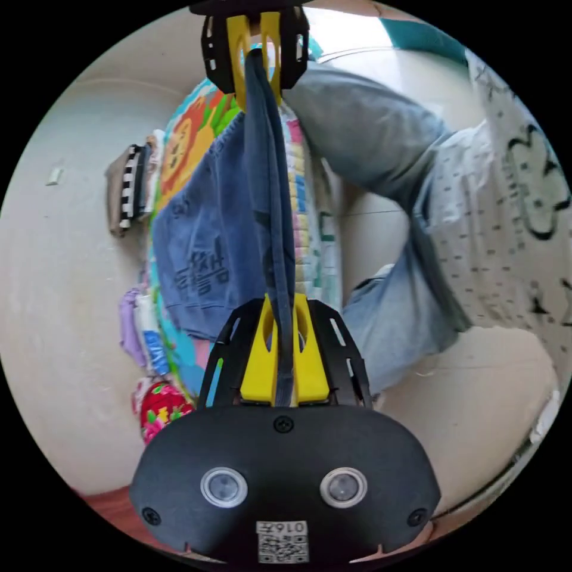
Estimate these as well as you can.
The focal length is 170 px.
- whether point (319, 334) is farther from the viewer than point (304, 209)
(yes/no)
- no
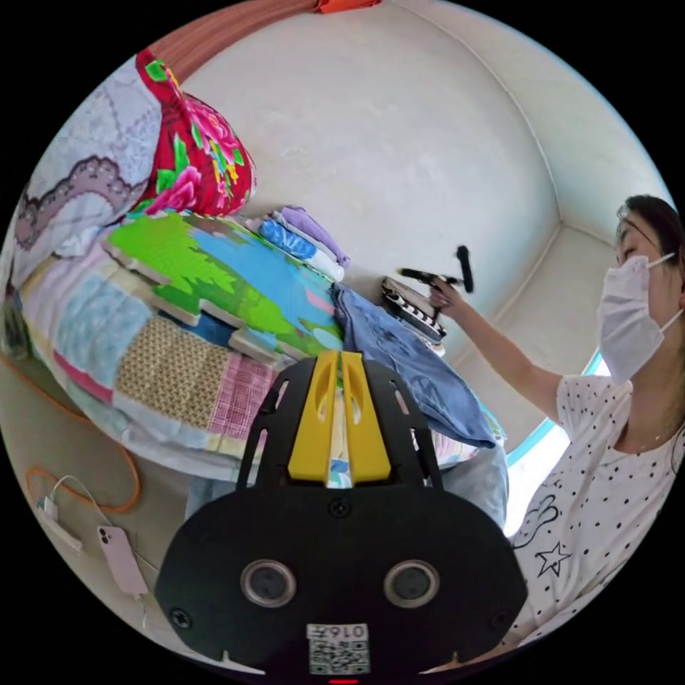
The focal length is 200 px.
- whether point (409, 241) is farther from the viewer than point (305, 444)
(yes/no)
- yes
